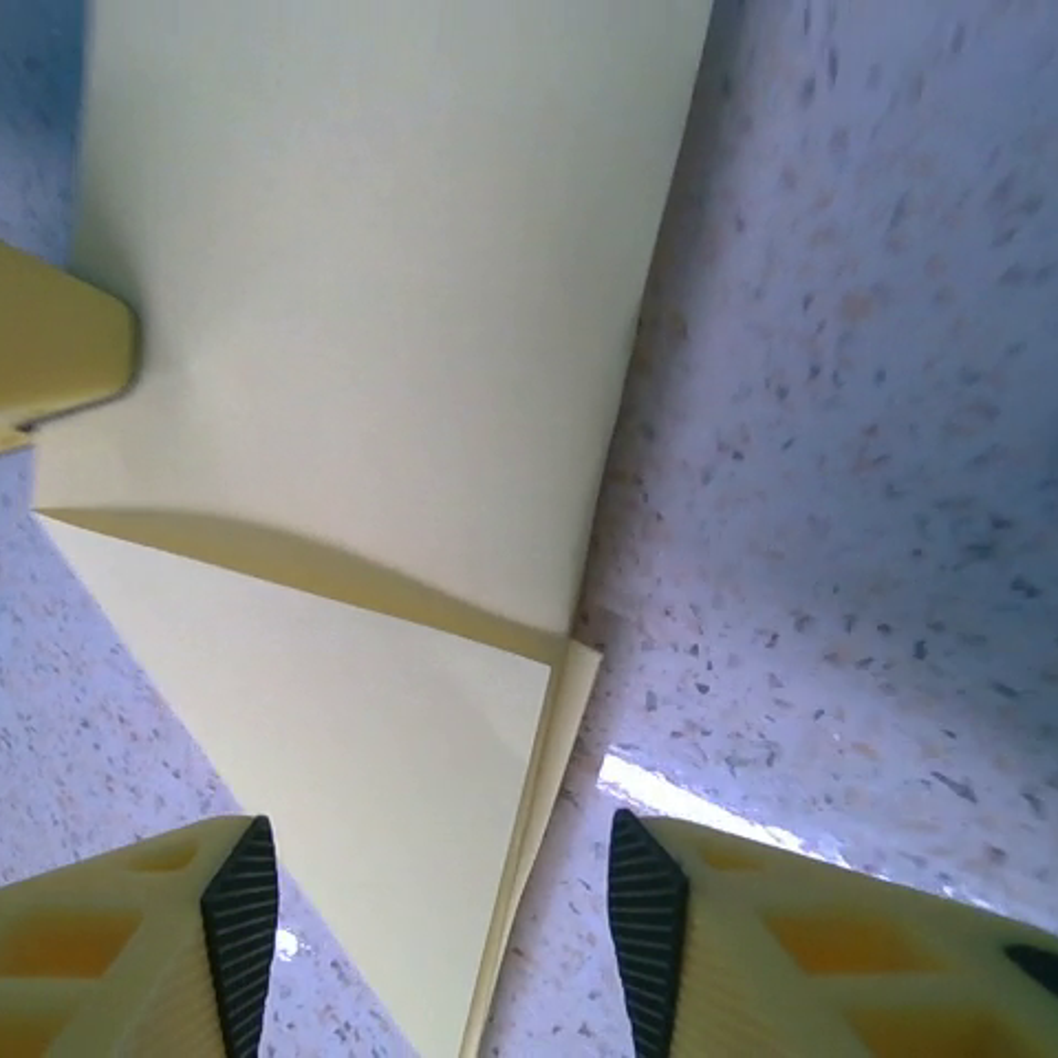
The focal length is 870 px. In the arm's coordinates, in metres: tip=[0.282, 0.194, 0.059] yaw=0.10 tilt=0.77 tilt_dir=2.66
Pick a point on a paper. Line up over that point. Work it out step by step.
Paper: pixel (384, 287)
Spot straight below the gripper: (660, 738)
Gap right in the image: about -0.036 m
Gap up in the image: about 0.071 m
Image right, in the arm's axes = (cos(yaw), sin(yaw)) = (cos(0.10), sin(0.10)) = (0.995, 0.100)
Image up, in the arm's axes = (-sin(yaw), cos(yaw)) = (-0.100, 0.995)
Move = gap right * image right + gap up * image up = -0.036 * (0.995, 0.100) + 0.071 * (-0.100, 0.995) = (-0.043, 0.067) m
New position = tip + move = (0.282, 0.194) + (-0.043, 0.067) = (0.239, 0.261) m
Distance to move = sqrt((-0.043)^2 + 0.067^2) = 0.080 m
Already lined up (within 0.02 m)? 0.080 >= 0.02, so no
